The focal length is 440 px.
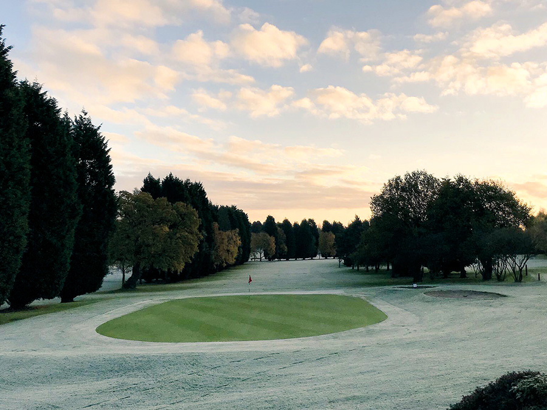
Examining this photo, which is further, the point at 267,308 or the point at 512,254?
the point at 512,254

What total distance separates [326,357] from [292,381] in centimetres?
330

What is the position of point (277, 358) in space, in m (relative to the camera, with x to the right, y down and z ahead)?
(0.16, 5.84, 16.76)

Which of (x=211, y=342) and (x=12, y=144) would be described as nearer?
(x=211, y=342)

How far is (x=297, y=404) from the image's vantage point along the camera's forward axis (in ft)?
38.3

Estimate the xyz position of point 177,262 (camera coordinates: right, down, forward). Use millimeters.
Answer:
(-11994, 7278, 56171)

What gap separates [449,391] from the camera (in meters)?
11.9

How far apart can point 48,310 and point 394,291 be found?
2934 cm

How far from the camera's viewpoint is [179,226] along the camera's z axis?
5936 cm

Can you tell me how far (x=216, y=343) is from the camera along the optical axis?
2023 cm

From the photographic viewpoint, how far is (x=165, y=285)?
216 ft

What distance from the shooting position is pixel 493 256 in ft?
154

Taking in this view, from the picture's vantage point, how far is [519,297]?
3393 cm

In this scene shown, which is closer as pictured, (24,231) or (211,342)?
(211,342)

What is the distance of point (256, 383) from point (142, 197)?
46672 mm

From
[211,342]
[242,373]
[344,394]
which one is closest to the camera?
[344,394]

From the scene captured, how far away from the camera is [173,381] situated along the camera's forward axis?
47.7ft

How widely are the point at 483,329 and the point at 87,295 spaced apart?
46986mm

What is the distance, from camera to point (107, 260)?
44619mm

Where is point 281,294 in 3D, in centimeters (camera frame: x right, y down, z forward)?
(76, 799, 3900)

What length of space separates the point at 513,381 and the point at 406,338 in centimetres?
1261

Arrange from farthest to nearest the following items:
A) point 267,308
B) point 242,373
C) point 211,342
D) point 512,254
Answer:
point 512,254 → point 267,308 → point 211,342 → point 242,373

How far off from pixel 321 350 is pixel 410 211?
145 ft
